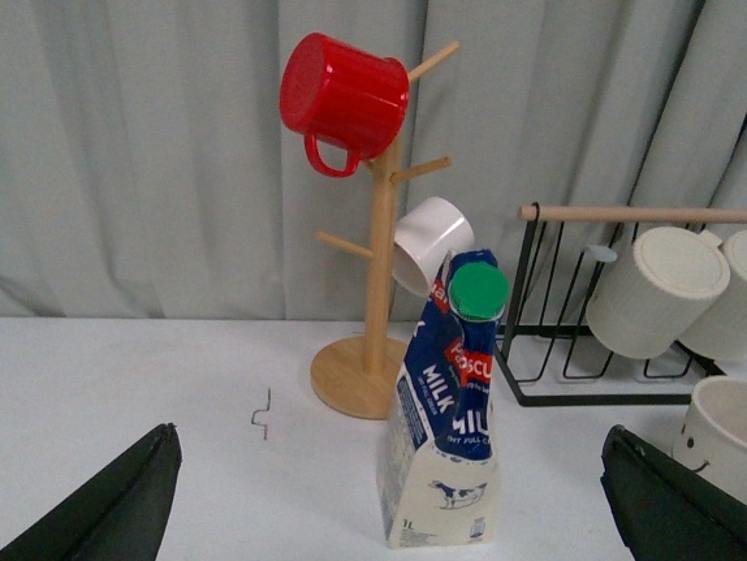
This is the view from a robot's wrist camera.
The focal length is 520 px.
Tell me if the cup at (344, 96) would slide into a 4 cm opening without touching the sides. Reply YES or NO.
NO

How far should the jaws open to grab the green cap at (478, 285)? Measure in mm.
30 mm

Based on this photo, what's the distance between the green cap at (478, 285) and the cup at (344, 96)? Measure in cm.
17 cm

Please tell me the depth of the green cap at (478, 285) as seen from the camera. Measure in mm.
281 mm

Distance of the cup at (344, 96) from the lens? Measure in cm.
35 cm

